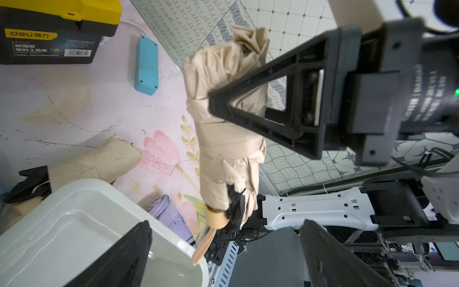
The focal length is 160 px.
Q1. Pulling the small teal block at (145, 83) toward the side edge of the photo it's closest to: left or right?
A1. left

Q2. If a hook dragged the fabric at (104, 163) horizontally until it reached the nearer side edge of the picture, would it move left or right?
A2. left

